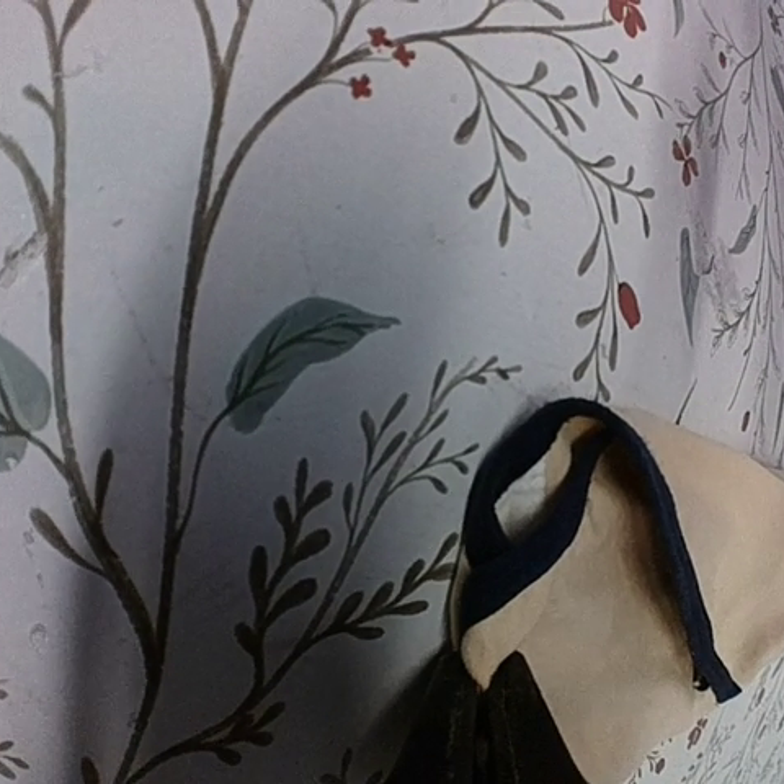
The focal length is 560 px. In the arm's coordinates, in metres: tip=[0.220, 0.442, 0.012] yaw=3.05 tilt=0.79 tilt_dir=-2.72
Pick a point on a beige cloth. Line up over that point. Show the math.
Beige cloth: pixel (596, 629)
Where the gripper would land: (465, 662)
Gap right in the picture ≈ 0.030 m
Gap up in the picture ≈ -0.002 m
Picture right, in the arm's axes = (cos(yaw), sin(yaw)) = (cos(3.05), sin(3.05)) = (-0.996, 0.091)
Picture up, in the arm's axes = (-sin(yaw), cos(yaw)) = (-0.091, -0.996)
Move = gap right × picture right + gap up × picture up = 0.030 × (-0.996, 0.091) + (-0.002) × (-0.091, -0.996) = (-0.030, 0.005) m
New position = tip + move = (0.220, 0.442) + (-0.030, 0.005) = (0.190, 0.447) m
Distance to move = √((-0.030)² + 0.005²) = 0.030 m
Lined up before the move (within 0.02 m)? 0.030 ≥ 0.02, so no
